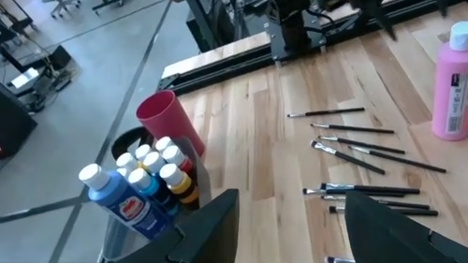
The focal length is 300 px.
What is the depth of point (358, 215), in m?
0.094
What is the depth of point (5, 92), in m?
3.000
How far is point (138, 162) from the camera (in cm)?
50.0
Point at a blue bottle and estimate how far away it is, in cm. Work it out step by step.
Position in the image: (110, 193)
Opposite edges: (113, 213), (132, 187)
Size in the image = sqrt((132 - 113)^2 + (213 - 187)^2) = 32 px
Real size: about 4.3 cm
Distance from the camera = focal length * real size / size in the image = 300 * 4.3 / 32 = 40.3 cm
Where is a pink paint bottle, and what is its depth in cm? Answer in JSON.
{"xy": [462, 52], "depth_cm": 34.0}
